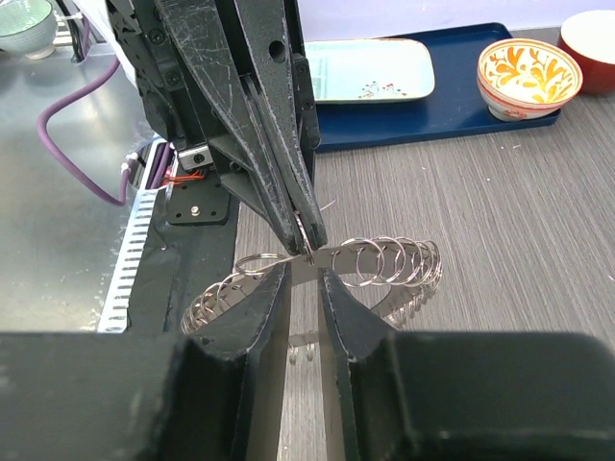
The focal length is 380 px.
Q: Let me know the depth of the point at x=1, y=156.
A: 50.2 centimeters.
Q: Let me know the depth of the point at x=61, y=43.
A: 62.3 centimeters.
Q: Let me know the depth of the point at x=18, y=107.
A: 55.8 centimeters.
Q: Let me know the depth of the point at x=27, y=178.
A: 47.7 centimeters.
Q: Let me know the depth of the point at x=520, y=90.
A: 47.1 centimeters.
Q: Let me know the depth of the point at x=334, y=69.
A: 53.3 centimeters.
